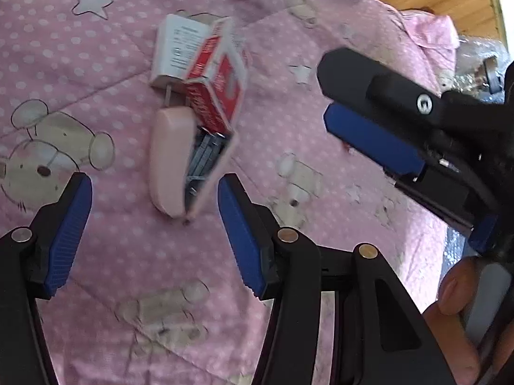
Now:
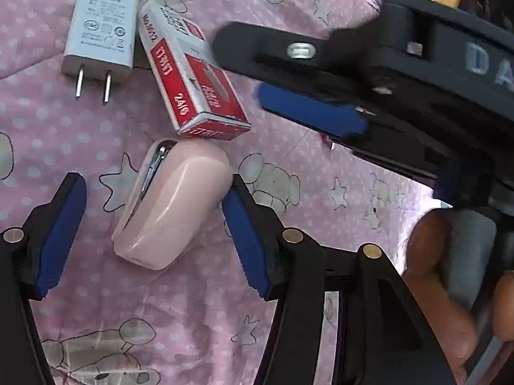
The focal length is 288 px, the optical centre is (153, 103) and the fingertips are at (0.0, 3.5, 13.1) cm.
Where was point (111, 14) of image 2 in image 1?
[191, 43]
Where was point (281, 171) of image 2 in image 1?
[308, 168]
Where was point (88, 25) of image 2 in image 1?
[175, 51]
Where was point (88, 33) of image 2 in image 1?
[175, 58]
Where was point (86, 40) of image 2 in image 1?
[175, 64]
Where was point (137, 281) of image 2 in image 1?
[200, 248]
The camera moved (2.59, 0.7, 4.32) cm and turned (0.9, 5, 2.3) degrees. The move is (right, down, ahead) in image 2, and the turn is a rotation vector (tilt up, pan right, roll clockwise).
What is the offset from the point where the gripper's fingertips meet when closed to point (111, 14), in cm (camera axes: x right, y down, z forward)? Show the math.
Same point in image 1: (191, 43)
Lens distortion: small
With the camera's turn undone = (191, 43) rotated by (-0.9, -5, -2.3) degrees = (163, 47)
Shift in x = 163 - 111 = 52 px
Pixels from centre = 163 - 153 = 10 px
Depth = (focal length * move right - pixels from centre * move ahead) / shift = (288 * 2.59 - 10 * 4.32) / 52 = (745.92 - 43.2) / 52 = 702.72 / 52 = 13.5 cm
Right of the camera: about -2.1 cm
Down from the camera: about -4.4 cm
Offset = (right, down, depth) - fingertips = (-2.1, -4.4, 13.5) - (0.0, 3.5, 13.1) = (-2.1, -7.9, 0.4) cm
Would the fingertips close on that exact spot? no
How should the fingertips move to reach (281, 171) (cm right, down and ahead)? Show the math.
Same point in image 1: (308, 168)
Lens distortion: too large to triangulate
Estimated depth: about 17.1 cm
Right of the camera: about 8.3 cm
Down from the camera: about 4.4 cm
Offset = (right, down, depth) - fingertips = (8.3, 4.4, 17.1) - (0.0, 3.5, 13.1) = (8.3, 0.9, 4.0) cm
Would the fingertips close on that exact spot? no
